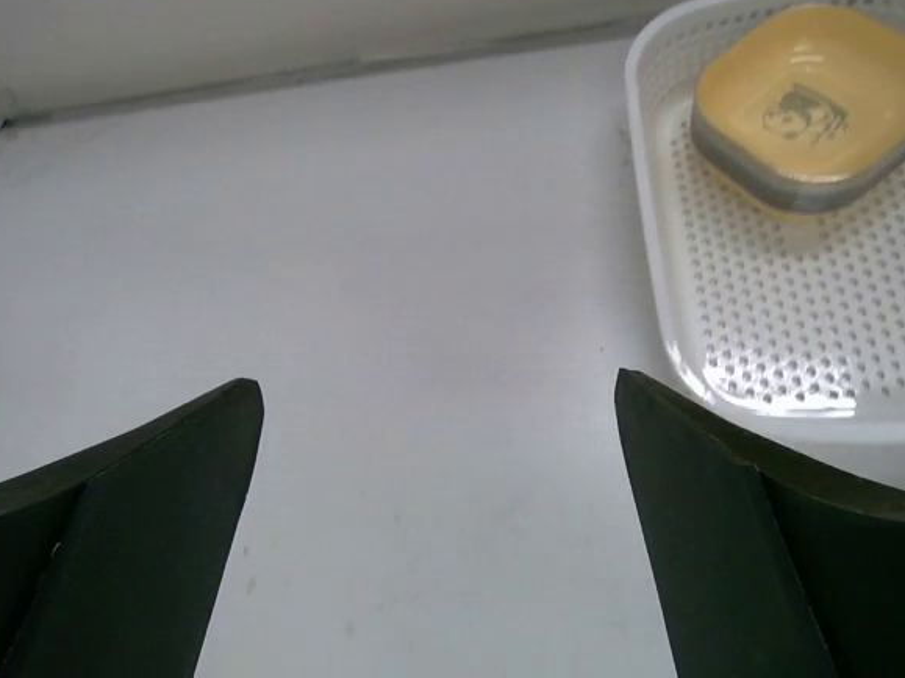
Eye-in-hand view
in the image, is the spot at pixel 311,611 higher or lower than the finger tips Lower
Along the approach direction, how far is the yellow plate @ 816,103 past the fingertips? 32.5 cm
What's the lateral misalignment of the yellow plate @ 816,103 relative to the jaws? Right by 27.2 cm
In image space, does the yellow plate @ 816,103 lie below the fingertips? No
